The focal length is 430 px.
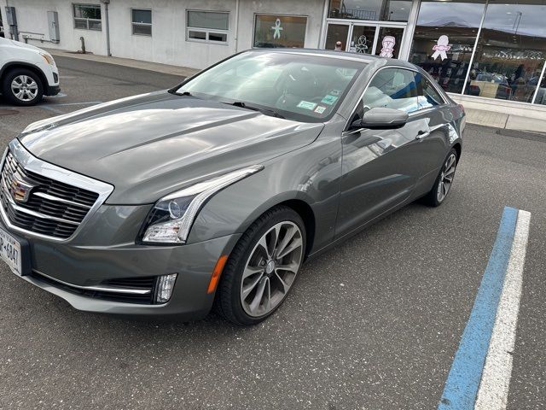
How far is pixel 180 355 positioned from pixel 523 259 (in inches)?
117

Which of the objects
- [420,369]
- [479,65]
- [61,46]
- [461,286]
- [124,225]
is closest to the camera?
[124,225]

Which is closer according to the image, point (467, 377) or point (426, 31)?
point (467, 377)

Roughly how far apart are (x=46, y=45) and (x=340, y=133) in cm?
2673

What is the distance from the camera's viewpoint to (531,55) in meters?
12.0

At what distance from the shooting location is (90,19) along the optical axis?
853 inches

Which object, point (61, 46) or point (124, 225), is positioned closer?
point (124, 225)

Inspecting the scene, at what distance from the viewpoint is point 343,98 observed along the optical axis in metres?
2.96

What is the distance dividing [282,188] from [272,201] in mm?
107

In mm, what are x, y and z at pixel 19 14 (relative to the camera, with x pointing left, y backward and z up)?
(14814, -24875, 11080)

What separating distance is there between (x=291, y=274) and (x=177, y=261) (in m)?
0.91

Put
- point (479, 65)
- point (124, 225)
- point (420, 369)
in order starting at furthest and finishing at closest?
point (479, 65), point (420, 369), point (124, 225)

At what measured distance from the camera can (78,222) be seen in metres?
1.95

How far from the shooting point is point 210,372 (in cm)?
212

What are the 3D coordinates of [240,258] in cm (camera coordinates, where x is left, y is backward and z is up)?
(17, -215, -27)

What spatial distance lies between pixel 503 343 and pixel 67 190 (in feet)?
8.31

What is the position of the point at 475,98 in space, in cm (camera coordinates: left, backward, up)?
(-630, -1324, 330)

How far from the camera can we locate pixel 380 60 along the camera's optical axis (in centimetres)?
342

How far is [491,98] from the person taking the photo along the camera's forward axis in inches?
513

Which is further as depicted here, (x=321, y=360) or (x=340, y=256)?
(x=340, y=256)

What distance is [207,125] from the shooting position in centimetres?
265

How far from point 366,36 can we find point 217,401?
48.1ft

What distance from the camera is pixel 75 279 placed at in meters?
1.99
